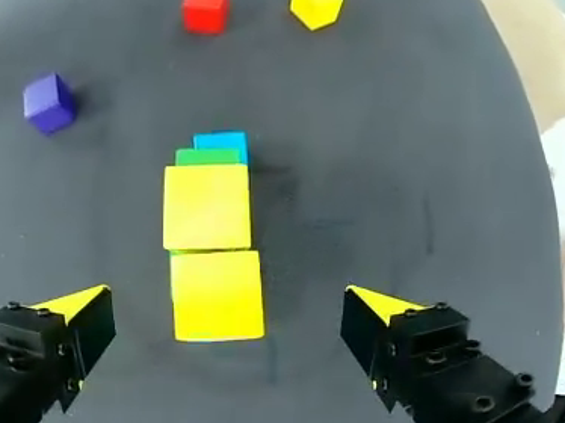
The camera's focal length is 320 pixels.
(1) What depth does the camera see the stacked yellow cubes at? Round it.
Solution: The depth is 4 inches.
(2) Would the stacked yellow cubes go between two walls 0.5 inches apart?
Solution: no
